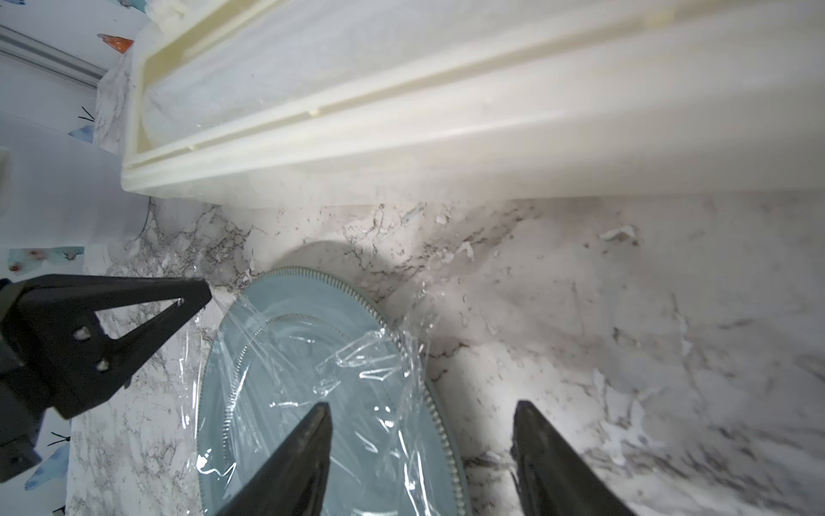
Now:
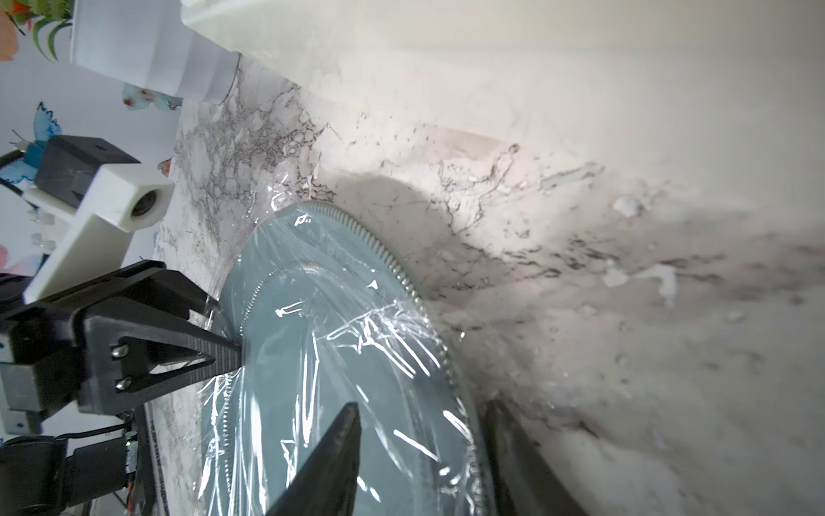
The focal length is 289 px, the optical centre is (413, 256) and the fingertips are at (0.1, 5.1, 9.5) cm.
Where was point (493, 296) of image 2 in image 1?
[396, 296]
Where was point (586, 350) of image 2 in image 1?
[449, 301]
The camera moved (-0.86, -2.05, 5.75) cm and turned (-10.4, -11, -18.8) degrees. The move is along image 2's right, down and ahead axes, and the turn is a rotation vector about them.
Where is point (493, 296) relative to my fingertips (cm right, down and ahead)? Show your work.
Same point in image 1: (396, 296)
Lens distortion: small
With the camera's turn undone = (396, 296) rotated by (10.4, 11, 18.8) degrees = (447, 246)
Parallax in y = 246 - 296 = -50 px
Pixels from centre = 246 - 256 = -10 px
Depth = (focal length * move down - pixels from centre * move ahead) / parallax = (289 * (-2.05) - (-10) * 5.75) / (-50) = (-592.45 - (-57.5)) / (-50) = -534.95 / (-50) = 10.7 cm
Right of the camera = (x - centre x) * depth / focal length = (493 - 413) * 10.7 / 289 = 3.0 cm
Down from the camera = (y - centre y) * depth / focal length = (296 - 256) * 10.7 / 289 = 1.5 cm
From the fingertips = (right, down, depth) - fingertips = (3.0, 1.5, 10.7) - (0.1, 5.1, 9.5) = (2.9, -3.6, 1.2) cm
If I closed now, would that point be between the fingertips? no
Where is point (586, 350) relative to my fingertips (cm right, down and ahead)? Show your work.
Same point in image 1: (449, 301)
Lens distortion: small
With the camera's turn undone = (449, 301) rotated by (10.4, 11, 18.8) degrees = (497, 268)
Parallax in x = 497 - 586 = -89 px
Pixels from centre = 497 - 413 = 84 px
Depth = (focal length * move right - pixels from centre * move ahead) / parallax = (289 * (-0.86) - 84 * 5.75) / (-89) = (-248.54 - 483) / (-89) = -731.54 / (-89) = 8.2 cm
Right of the camera ≈ 4.9 cm
Down from the camera ≈ 2.5 cm
From the fingertips = (right, down, depth) - fingertips = (4.9, 2.5, 8.2) - (0.1, 5.1, 9.5) = (4.8, -2.6, -1.3) cm
If I closed now, would that point be between the fingertips? no
